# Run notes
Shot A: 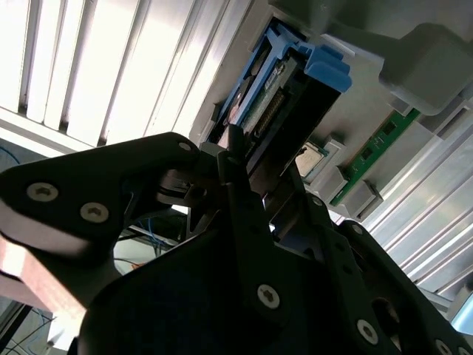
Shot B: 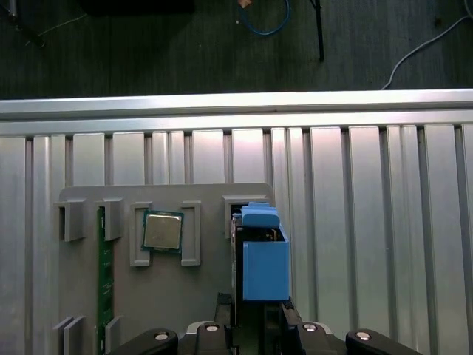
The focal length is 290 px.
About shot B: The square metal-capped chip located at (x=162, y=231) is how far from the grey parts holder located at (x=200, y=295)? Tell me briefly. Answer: 7.2 centimetres or so.
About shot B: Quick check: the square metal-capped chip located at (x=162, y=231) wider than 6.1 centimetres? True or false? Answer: False
